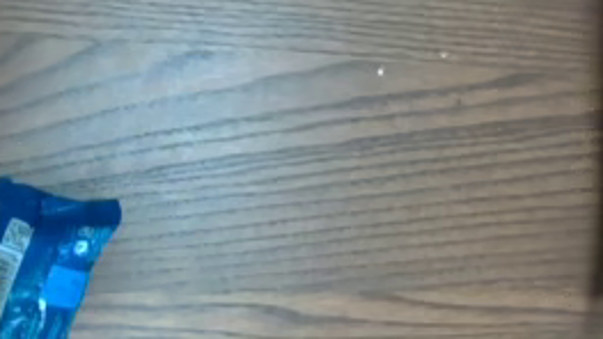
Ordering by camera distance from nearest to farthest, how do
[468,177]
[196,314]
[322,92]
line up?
1. [196,314]
2. [322,92]
3. [468,177]

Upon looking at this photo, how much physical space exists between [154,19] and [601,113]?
258mm

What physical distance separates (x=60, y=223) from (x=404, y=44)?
20.1 centimetres

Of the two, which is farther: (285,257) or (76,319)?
(285,257)

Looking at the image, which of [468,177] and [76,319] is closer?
[76,319]

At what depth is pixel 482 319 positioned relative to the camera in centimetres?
41.7

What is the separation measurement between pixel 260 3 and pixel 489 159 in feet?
0.49

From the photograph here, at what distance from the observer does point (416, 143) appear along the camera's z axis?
402 millimetres

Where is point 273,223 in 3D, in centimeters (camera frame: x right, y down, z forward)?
(-1.5, 2.7, 37.4)

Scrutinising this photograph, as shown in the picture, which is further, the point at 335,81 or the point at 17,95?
the point at 335,81

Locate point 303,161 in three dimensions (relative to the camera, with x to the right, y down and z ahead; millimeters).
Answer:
(0, -4, 380)

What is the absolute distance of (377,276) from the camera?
0.39m

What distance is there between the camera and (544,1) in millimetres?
430

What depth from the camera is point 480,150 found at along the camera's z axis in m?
0.42

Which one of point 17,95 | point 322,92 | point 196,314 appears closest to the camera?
point 17,95

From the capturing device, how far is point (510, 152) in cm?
42.2

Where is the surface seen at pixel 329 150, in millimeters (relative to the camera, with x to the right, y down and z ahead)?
(13, -10, 385)

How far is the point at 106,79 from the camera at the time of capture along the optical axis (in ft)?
1.13

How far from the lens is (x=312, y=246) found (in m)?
0.38

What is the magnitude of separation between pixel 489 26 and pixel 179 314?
226mm

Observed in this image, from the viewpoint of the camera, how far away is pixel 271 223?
37.4cm

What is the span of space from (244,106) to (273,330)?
113 mm

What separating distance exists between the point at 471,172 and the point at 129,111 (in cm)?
18.6
